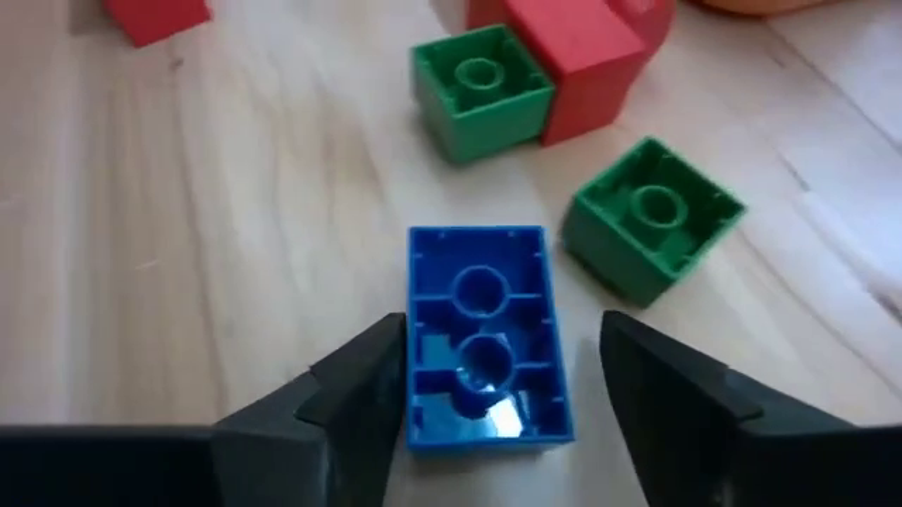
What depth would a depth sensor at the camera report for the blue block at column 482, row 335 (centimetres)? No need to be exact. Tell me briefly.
Roughly 9 cm from the viewpoint.
